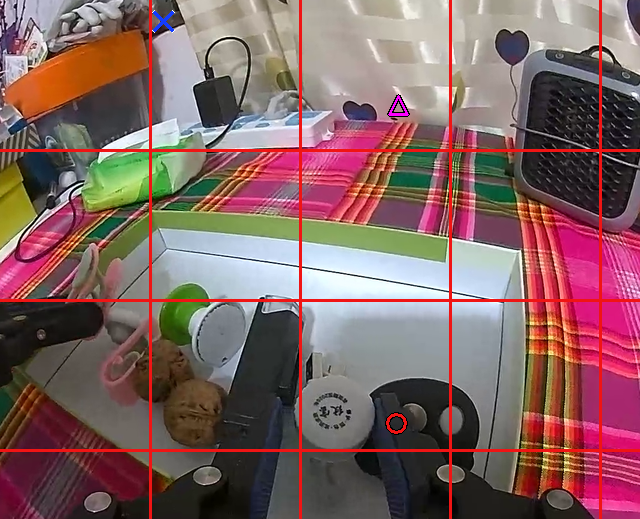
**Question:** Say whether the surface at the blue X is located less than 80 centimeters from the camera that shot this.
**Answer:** yes

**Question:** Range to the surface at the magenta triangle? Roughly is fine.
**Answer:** 46 centimeters

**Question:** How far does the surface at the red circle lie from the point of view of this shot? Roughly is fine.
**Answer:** 10 centimeters

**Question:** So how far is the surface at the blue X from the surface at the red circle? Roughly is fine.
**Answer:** 69 centimeters

